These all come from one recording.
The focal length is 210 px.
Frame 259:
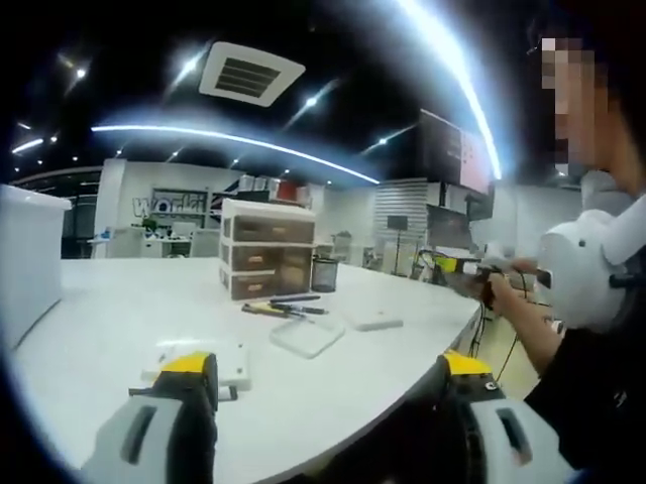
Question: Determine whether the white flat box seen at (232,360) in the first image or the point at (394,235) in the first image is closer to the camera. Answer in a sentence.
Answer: Of the two, the white flat box seen at (232,360) in the first image and the point at (394,235) in the first image, the one nearest the camera is the white flat box seen at (232,360) in the first image.

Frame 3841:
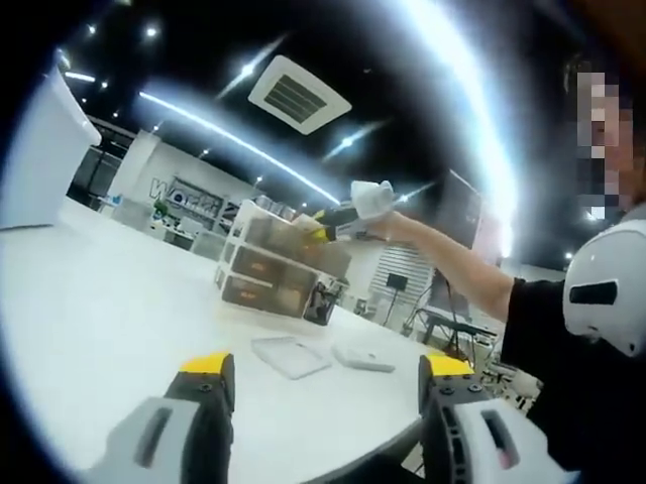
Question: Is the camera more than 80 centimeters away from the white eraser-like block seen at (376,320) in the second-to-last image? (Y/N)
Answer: N

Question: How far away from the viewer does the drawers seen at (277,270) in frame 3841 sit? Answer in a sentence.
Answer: The distance between the lens and the drawers seen at (277,270) in frame 3841 is 49.9 centimeters.

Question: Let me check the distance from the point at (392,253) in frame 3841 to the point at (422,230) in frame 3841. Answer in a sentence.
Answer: Going straight from the point at (392,253) in frame 3841 to the point at (422,230) in frame 3841 covers 527.4 centimeters.

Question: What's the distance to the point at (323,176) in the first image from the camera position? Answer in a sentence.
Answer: The distance from the camera to the point at (323,176) in the first image comes out to 566.5 centimeters.

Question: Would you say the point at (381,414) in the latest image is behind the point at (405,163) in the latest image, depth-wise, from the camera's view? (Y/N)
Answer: N

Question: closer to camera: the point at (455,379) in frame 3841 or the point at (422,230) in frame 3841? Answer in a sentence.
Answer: Of the point at (422,230) in frame 3841 and the point at (455,379) in frame 3841, the one nearer the lens is the point at (455,379) in frame 3841.

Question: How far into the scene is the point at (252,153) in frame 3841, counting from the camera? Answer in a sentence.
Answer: The estimated depth of the point at (252,153) in frame 3841 from the camera is 383.6 centimeters.

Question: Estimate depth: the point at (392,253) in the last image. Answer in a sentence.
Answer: Seen from the camera, the point at (392,253) in the last image lies at a depth of 543.6 centimeters.

